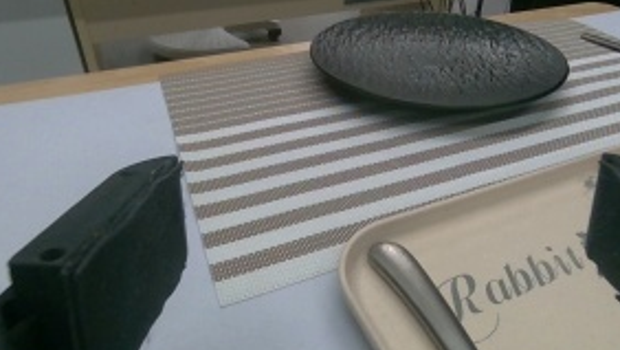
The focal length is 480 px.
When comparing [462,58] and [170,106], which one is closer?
[170,106]

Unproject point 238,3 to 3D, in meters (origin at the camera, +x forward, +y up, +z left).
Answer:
(1.411, 0.514, 0.213)

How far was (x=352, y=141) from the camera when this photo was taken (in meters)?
0.310

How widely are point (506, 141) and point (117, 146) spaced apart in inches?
9.99

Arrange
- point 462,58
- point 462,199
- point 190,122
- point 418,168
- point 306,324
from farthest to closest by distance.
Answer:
point 462,58 > point 190,122 > point 418,168 > point 462,199 > point 306,324

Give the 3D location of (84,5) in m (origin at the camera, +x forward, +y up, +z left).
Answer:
(1.254, 0.445, 0.591)

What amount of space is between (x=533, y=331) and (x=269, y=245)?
122mm

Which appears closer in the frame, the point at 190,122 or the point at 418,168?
the point at 418,168

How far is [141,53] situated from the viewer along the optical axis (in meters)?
1.922

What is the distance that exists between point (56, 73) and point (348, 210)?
4.256 ft

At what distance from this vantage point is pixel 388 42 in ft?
1.389

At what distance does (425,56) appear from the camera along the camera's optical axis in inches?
16.02

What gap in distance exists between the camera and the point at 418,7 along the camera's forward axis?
164.1 centimetres

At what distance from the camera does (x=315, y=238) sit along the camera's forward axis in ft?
0.782

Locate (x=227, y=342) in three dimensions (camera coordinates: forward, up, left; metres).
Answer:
(0.192, -0.065, 0.032)

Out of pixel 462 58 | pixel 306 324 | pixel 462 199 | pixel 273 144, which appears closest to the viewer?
pixel 306 324

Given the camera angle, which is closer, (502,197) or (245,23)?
(502,197)

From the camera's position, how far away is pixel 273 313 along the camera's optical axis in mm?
203

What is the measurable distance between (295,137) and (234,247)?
10.6 centimetres

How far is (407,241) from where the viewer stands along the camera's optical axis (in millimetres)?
230

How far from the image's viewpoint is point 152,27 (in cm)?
135.8

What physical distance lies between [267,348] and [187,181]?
0.123 m

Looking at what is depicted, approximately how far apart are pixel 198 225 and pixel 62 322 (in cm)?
18.9
